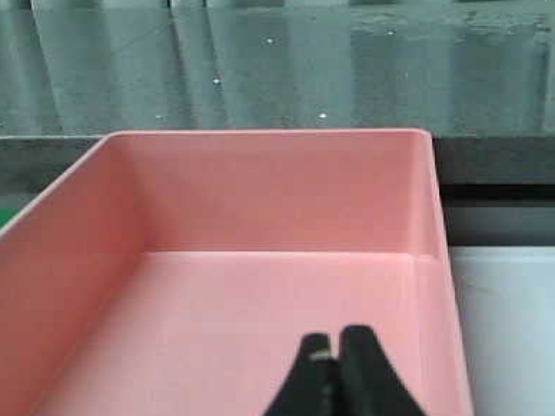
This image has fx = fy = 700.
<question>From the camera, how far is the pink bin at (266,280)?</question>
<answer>Roughly 51.9 cm from the viewpoint.</answer>
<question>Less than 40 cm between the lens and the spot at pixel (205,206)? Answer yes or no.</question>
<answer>No.</answer>
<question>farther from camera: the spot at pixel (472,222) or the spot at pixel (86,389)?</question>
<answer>Farther: the spot at pixel (472,222)</answer>
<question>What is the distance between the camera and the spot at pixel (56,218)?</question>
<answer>Its depth is about 44.8 cm.</answer>
